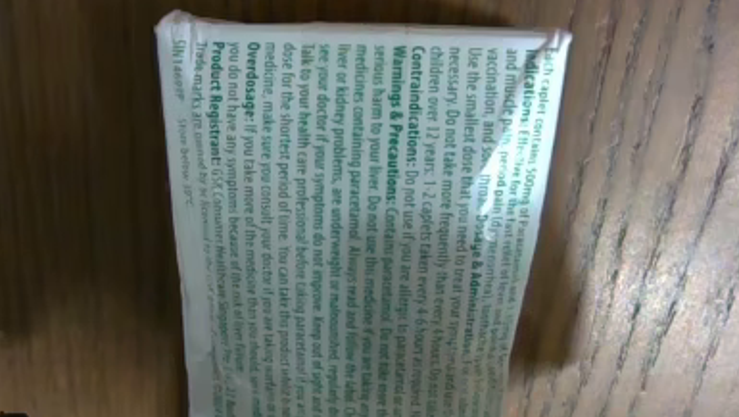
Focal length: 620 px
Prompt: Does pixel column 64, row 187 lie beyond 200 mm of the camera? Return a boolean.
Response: False

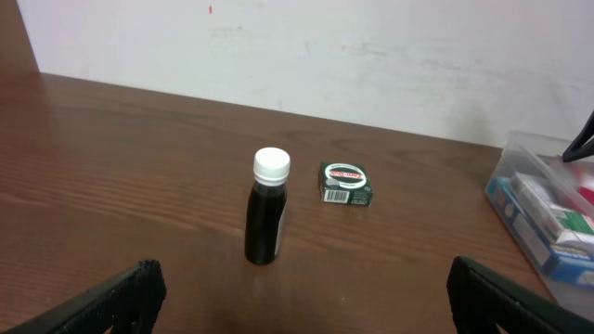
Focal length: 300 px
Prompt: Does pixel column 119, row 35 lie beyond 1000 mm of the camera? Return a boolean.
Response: False

